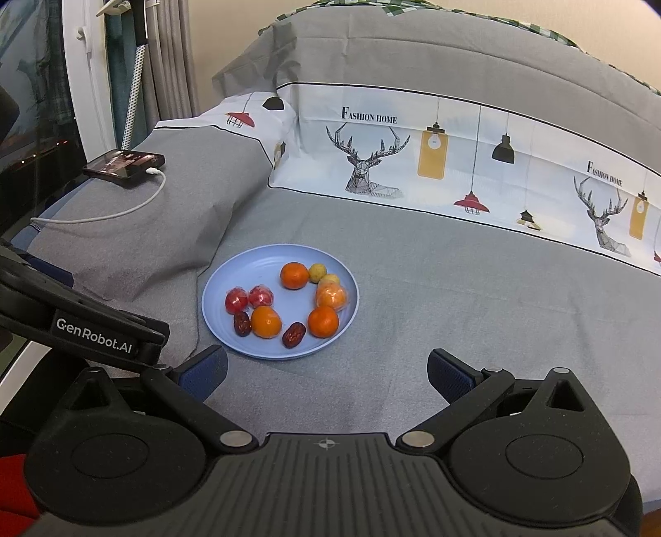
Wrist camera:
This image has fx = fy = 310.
Question: Give me the depth of the spot at (219, 242). (in mm) Leave out the unit.
Answer: 478

Question: Is the spot at (279, 259) further away from the camera than the spot at (561, 379)? Write 1 for yes and 0 for no.
Answer: 1

Question: Need to know the nearer one: the spot at (477, 400) or the spot at (206, 54).
Answer: spot at (477, 400)

Question: distance the spot at (219, 242) and the spot at (477, 400)
(in mm) Leave out the unit.
Answer: 469

Question: What depth does the camera see the spot at (458, 254) at? (in mm) Leave out the unit.
Answer: 492

Question: the spot at (134, 392) further than 40 mm from cam
Write 1 for yes and 0 for no.
Answer: 1

Question: I'm wondering how far the spot at (206, 54) is from the spot at (561, 379). (in mm) Leave out the unit.
Answer: 1241

